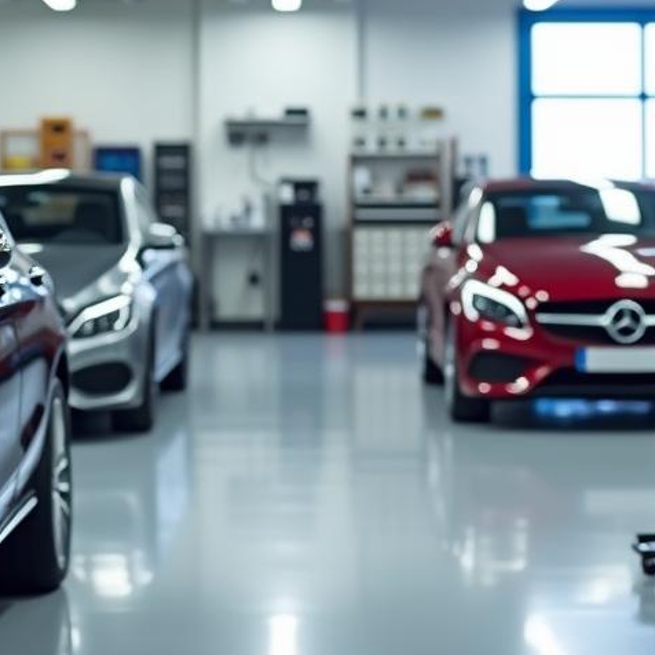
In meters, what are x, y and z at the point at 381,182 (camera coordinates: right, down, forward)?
(0.60, -1.60, 17.07)

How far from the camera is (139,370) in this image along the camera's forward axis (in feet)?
25.5

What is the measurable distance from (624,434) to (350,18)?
1006 centimetres

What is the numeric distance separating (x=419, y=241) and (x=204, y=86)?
3008 mm

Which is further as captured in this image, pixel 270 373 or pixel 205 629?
pixel 270 373

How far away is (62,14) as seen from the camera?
17233 mm

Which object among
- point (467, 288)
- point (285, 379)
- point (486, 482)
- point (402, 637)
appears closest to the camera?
point (402, 637)

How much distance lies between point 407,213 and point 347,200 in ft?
2.86

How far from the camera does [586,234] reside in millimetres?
8590

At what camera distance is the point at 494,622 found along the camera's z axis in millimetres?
4333

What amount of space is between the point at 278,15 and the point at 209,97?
119 cm

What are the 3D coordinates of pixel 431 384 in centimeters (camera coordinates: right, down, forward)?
(70, 38, 1053)

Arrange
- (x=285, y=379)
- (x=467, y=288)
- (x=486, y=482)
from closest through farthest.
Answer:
(x=486, y=482), (x=467, y=288), (x=285, y=379)

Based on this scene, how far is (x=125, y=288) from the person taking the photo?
7.65m

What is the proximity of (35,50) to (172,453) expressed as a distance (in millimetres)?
10770

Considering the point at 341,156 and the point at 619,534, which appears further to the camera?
the point at 341,156

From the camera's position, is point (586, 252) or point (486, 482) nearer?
point (486, 482)

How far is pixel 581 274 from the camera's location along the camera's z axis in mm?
7791

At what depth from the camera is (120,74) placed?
17.2 meters

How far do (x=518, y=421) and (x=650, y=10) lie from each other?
1050cm

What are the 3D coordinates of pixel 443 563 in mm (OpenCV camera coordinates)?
(372, 753, 5072)

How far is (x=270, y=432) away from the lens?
8.24 meters

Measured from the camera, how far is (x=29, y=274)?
4406 mm
